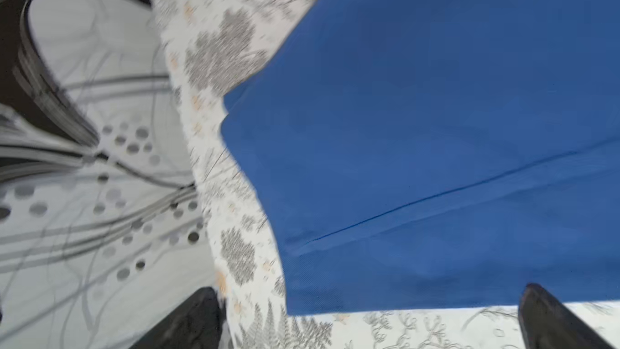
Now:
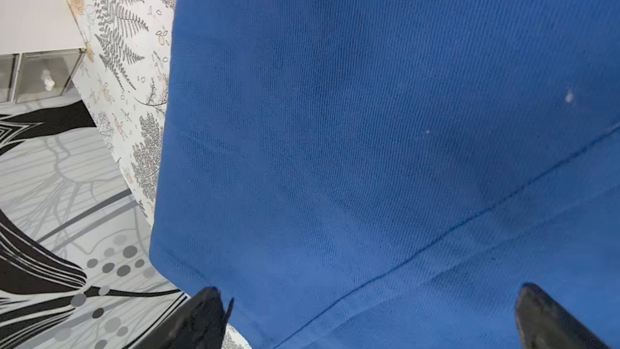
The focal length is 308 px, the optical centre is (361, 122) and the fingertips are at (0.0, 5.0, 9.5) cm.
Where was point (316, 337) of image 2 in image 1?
[366, 235]
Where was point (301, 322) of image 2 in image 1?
[355, 220]
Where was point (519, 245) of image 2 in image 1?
[581, 179]
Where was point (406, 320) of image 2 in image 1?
[467, 225]
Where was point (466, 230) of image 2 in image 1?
[552, 163]
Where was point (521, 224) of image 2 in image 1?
[592, 165]
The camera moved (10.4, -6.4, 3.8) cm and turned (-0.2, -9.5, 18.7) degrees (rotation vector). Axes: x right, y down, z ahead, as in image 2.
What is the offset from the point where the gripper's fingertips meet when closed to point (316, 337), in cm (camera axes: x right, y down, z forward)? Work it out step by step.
Same point in image 1: (366, 235)
Lens distortion: small
Corrected for the turn = (366, 235) rotated by (0.2, 9.5, -18.7) degrees = (454, 221)
Shift in x = 454 - 316 = 138 px
Pixels from centre = 454 - 361 = 93 px
Depth = (focal length × move right - pixels from centre × move ahead) / shift = (308 × 10.4 - 93 × 3.8) / 138 = (3203.2 - 353.4) / 138 = 2849.8 / 138 = 20.7 cm
Right of the camera ≈ -3.1 cm
Down from the camera ≈ 13.5 cm
Offset = (right, down, depth) - fingertips = (-3.1, 13.5, 20.7) - (0.0, 5.0, 9.5) = (-3.1, 8.5, 11.2) cm
Is that point where the fingertips would close? no
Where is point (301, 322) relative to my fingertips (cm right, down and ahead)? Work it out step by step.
Same point in image 1: (355, 220)
Lens distortion: small
Corrected for the turn = (355, 220) rotated by (0.2, 9.5, -18.7) degrees = (438, 209)
Shift in x = 438 - 301 = 137 px
Pixels from centre = 438 - 361 = 77 px
Depth = (focal length × move right - pixels from centre × move ahead) / shift = (308 × 10.4 - 77 × 3.8) / 137 = (3203.2 - 292.6) / 137 = 2910.6 / 137 = 21.2 cm
Right of the camera ≈ -4.2 cm
Down from the camera ≈ 12.9 cm
Offset = (right, down, depth) - fingertips = (-4.2, 12.9, 21.2) - (0.0, 5.0, 9.5) = (-4.2, 7.9, 11.7) cm
Is that point where the fingertips would close? no
